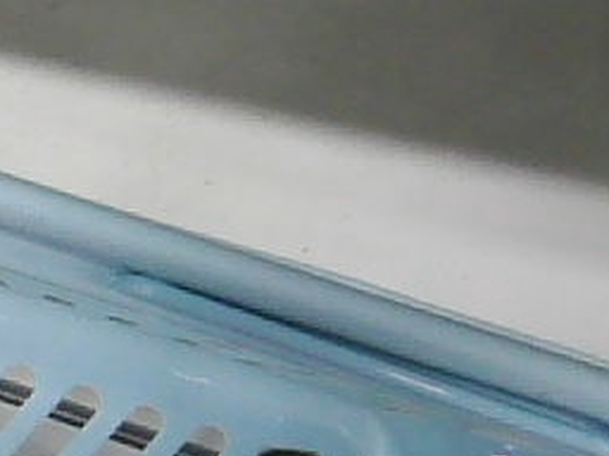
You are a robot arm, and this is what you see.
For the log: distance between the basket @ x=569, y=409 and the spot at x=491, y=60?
about 11.9 inches
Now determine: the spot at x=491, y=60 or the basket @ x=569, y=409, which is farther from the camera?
the spot at x=491, y=60
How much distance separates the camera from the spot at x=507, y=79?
about 18.0 inches
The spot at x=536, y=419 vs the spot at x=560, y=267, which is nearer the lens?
the spot at x=536, y=419
